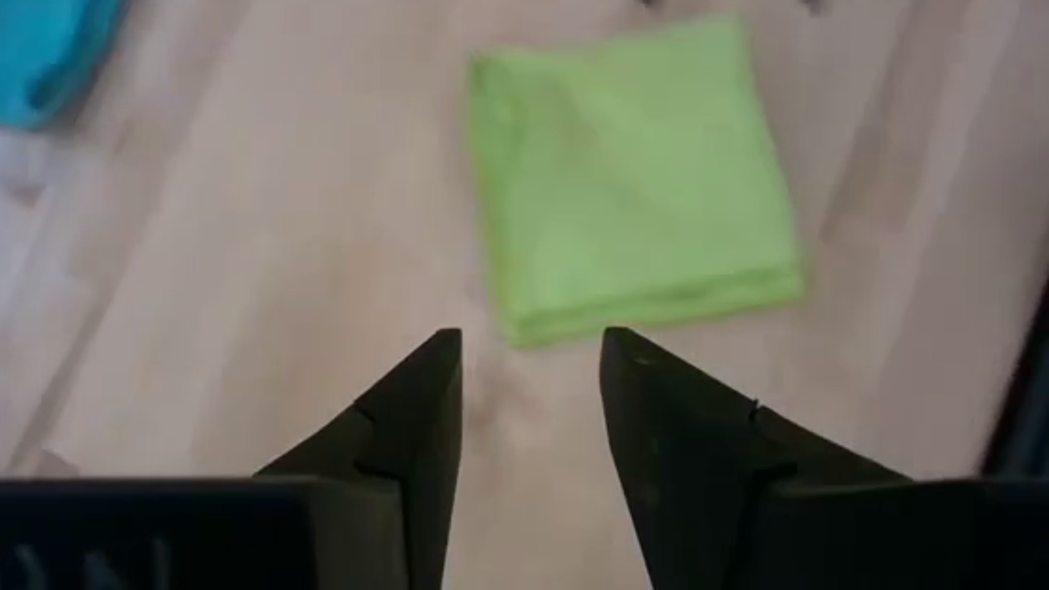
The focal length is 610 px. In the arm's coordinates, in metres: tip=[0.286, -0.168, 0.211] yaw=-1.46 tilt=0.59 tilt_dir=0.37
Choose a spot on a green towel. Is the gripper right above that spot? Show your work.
Green towel: pixel (636, 205)
Going straight down, the gripper lands at: (560, 383)
Error right in the picture ≈ 0.044 m
Error up in the picture ≈ 0.094 m
Picture right, in the arm's axes = (cos(yaw), sin(yaw)) = (cos(-1.46), sin(-1.46)) = (0.111, -0.994)
Picture up, in the arm's axes = (-sin(yaw), cos(yaw)) = (0.994, 0.111)
Move = error right × picture right + error up × picture up = 0.044 × (0.111, -0.994) + 0.094 × (0.994, 0.111) = (0.098, -0.033) m
New position = tip + move = (0.286, -0.168) + (0.098, -0.033) = (0.384, -0.201) m
Length of the move = √(0.098² + (-0.033)²) = 0.103 m
Lined up (within 0.02 m)? 0.103 ≥ 0.02, so no
